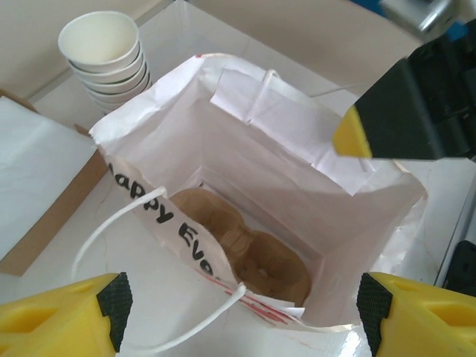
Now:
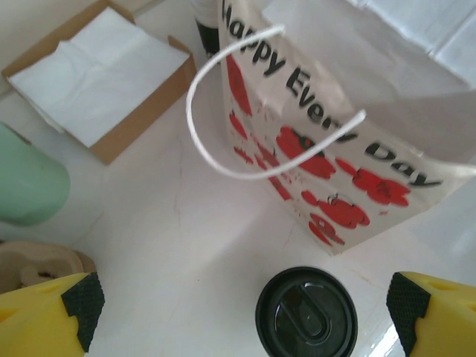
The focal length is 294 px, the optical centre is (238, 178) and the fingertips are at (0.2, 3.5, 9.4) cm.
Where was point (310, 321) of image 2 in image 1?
out of view
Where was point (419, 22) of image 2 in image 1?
[298, 138]
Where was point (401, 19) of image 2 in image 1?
[283, 135]
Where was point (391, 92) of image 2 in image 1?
[292, 183]
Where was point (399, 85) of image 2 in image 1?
[296, 180]
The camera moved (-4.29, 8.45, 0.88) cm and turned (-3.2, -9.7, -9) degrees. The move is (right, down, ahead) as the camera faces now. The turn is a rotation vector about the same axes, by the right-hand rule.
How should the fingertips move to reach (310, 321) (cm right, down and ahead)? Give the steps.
In image 1: out of view, so can't triangulate
Depth by eye ≈ 24.7 cm
Right of the camera ≈ 6.1 cm
Down from the camera ≈ 12.2 cm
Offset = (right, down, depth) − fingertips = (6.1, 12.2, 24.7) − (0.2, 3.5, 9.4) = (5.9, 8.7, 15.3) cm
Between the fingers? no
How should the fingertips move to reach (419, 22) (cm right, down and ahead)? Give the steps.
In image 1: (298, 138)
Lens distortion: small
Without the rotation = (298, 138) rotated by (3.2, 9.7, 9) degrees = (360, 133)
Disparity in y = 133 − 22 = 111 px
Pixels from centre = 133 − 178 = -45 px
Depth = (focal length × move down − pixels from centre × move ahead) ÷ disparity = (294 × 8.45 − (-45) × 0.88) ÷ 111 = (2484.3 − (-39.6)) ÷ 111 = 2523.9 ÷ 111 = 22.7 cm
Right of the camera ≈ 14.2 cm
Down from the camera ≈ -12.2 cm
Offset = (right, down, depth) − fingertips = (14.2, -12.2, 22.7) − (0.2, 3.5, 9.4) = (14.0, -15.7, 13.3) cm
Between the fingers? no
